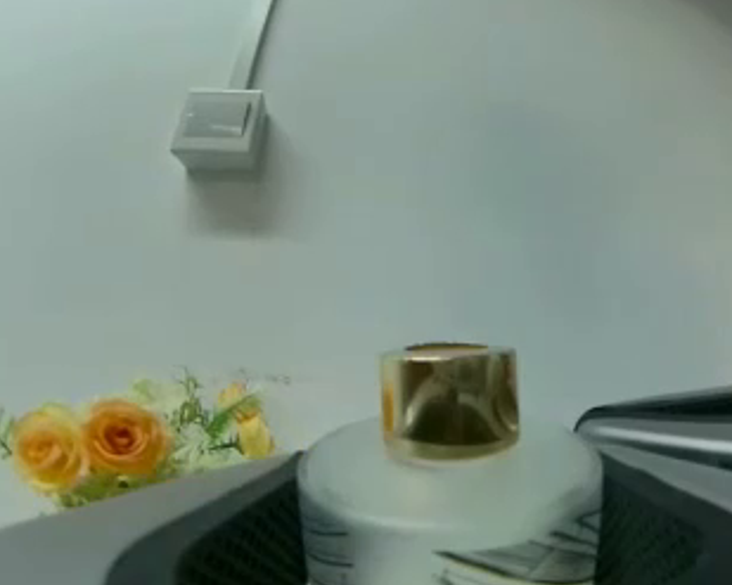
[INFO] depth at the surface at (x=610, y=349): 366 millimeters
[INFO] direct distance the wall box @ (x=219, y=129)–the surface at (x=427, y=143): 236 millimeters
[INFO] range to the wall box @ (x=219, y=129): 358 millimeters
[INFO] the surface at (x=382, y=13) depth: 458 millimeters
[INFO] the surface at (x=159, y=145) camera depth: 397 millimeters
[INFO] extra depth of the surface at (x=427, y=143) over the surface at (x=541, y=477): 349 millimeters
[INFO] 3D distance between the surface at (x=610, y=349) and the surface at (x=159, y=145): 594 millimeters
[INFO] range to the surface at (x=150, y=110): 408 millimeters
